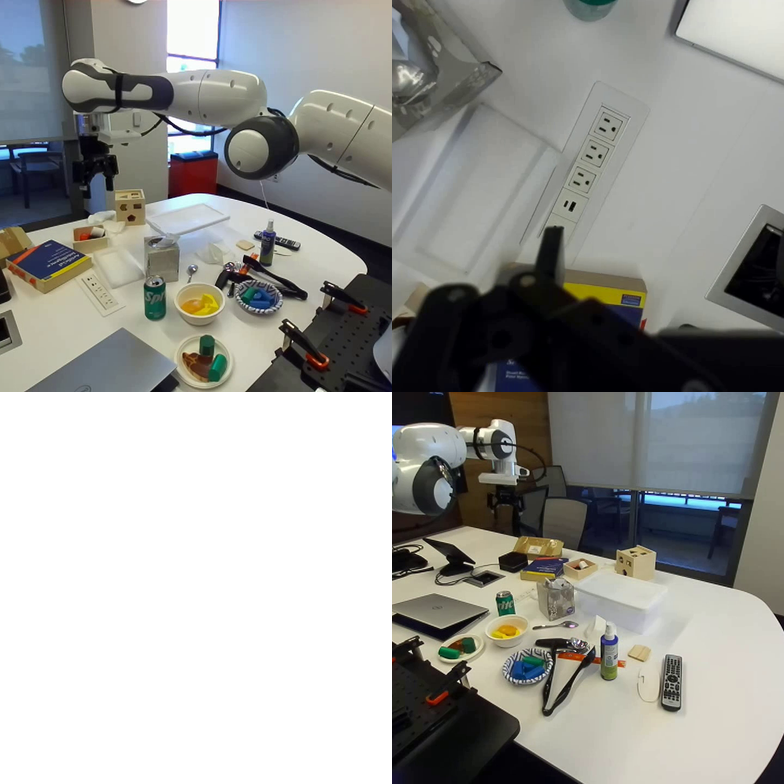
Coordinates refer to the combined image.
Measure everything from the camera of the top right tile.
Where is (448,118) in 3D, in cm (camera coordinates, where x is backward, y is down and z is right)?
(-44.7, -8.6, -15.5)

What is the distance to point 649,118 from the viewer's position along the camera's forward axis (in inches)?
19.80

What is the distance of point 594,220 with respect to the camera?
1.759ft

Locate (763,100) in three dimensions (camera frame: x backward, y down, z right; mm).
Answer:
(-506, -122, 223)

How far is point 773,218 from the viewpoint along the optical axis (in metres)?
0.549

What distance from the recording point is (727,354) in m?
0.089

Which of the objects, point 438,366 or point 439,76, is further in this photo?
point 439,76

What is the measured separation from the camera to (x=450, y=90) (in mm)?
357

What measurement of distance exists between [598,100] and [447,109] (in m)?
0.184

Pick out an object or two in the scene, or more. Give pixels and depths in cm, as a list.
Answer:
- outlet strip (588,170): 51.6 cm

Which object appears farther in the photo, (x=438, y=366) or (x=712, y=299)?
(x=712, y=299)

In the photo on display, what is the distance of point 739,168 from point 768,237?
0.110 meters

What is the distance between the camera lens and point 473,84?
37.3 centimetres

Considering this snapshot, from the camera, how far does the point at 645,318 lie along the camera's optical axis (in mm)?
582

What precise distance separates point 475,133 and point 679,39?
272 mm

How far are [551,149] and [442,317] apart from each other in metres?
0.415

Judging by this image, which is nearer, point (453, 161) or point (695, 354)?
point (695, 354)

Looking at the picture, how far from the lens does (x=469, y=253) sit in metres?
0.533
